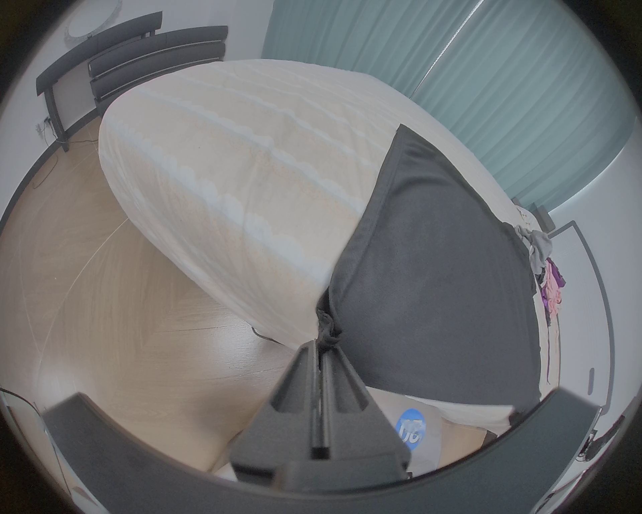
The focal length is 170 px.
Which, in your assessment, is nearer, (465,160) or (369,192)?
(369,192)

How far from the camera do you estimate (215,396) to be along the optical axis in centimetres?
34.8

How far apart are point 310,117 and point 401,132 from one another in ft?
0.700

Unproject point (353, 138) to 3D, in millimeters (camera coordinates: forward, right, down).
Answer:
(217, 48, -170)

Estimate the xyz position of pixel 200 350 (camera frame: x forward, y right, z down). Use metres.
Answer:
(0.383, -0.328, 0.258)

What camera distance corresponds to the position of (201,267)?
7.52 inches

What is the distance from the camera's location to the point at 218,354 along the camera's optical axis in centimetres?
39.8

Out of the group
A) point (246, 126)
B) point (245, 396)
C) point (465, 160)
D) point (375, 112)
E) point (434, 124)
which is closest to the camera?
point (246, 126)

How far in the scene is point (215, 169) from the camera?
4.94 inches

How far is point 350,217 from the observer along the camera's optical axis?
0.495 ft

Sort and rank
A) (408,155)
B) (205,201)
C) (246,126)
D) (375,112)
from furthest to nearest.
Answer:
(375,112), (408,155), (246,126), (205,201)

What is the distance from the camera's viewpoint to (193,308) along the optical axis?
420 mm

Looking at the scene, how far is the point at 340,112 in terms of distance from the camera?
247mm

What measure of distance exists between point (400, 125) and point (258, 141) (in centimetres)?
34.9

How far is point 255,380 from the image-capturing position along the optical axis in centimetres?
40.4

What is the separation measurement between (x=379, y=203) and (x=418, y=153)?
0.211m

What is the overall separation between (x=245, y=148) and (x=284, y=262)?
0.386ft

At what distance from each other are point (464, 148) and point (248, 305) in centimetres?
132.7

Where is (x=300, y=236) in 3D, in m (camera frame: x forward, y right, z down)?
(0.129, -0.015, -0.015)

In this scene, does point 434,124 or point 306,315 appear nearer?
point 306,315

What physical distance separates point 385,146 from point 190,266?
13.83 inches

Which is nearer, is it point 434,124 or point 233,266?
point 233,266

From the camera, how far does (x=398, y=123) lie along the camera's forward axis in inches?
13.29
